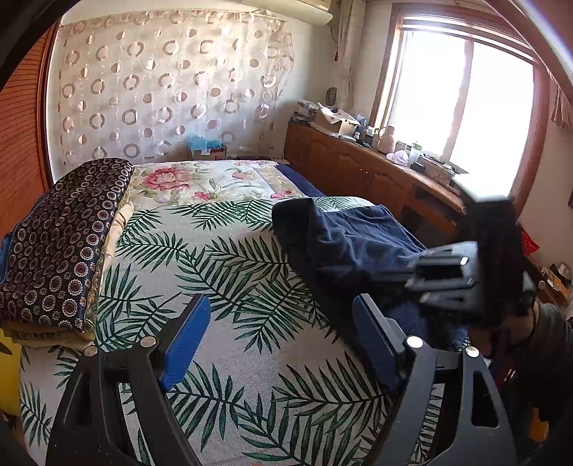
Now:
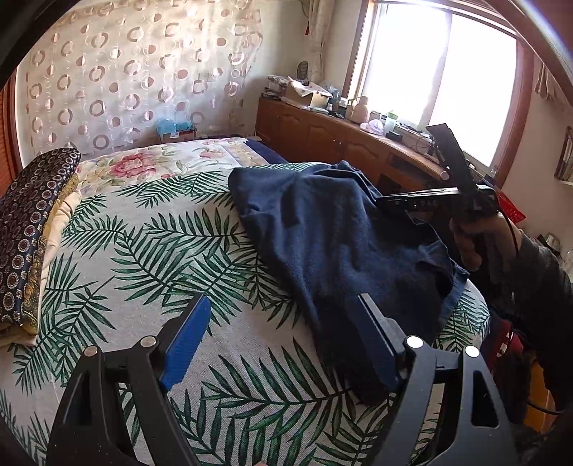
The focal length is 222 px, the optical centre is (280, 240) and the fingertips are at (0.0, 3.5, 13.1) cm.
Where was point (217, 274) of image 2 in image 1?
[281, 297]
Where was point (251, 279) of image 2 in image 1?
[309, 302]
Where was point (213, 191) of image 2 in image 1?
[267, 220]
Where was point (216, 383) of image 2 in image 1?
[284, 387]
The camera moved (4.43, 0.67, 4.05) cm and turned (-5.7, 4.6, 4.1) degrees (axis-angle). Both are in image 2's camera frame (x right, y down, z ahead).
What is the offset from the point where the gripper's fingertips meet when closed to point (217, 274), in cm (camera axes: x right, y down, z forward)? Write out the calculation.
Match in image 1: (281, 297)
Lens distortion: small
With the camera's turn undone = (281, 297) rotated by (5.7, -4.6, -4.1) degrees = (267, 274)
Parallax in x = 267 − 217 = 50 px
Pixels from centre = 267 − 280 = -13 px
Depth = (focal length × move right − pixels from centre × move ahead) / parallax = (222 × 4.43 − (-13) × 4.05) / 50 = (983.46 − (-52.65)) / 50 = 1036.11 / 50 = 20.7 cm
Right of the camera ≈ -6.1 cm
Down from the camera ≈ 3.3 cm
Offset = (right, down, depth) − fingertips = (-6.1, 3.3, 20.7) − (0.0, 3.5, 13.1) = (-6.1, -0.2, 7.6) cm
Between the fingers? no
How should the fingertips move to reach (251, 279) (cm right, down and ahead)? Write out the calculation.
Match in image 1: (309, 302)
Lens distortion: small
With the camera's turn undone = (309, 302) rotated by (5.7, -4.6, -4.1) degrees = (294, 277)
Parallax in x = 294 − 251 = 43 px
Pixels from centre = 294 − 280 = 14 px
Depth = (focal length × move right − pixels from centre × move ahead) / parallax = (222 × 4.43 − 14 × 4.05) / 43 = (983.46 − 56.7) / 43 = 926.76 / 43 = 21.6 cm
Right of the camera = (x − centre x) × depth / focal length = (251 − 280) × 21.6 / 222 = -2.8 cm
Down from the camera = (y − centre y) × depth / focal length = (279 − 240) × 21.6 / 222 = 3.8 cm
Offset = (right, down, depth) − fingertips = (-2.8, 3.8, 21.6) − (0.0, 3.5, 13.1) = (-2.8, 0.3, 8.5) cm
Between the fingers? no
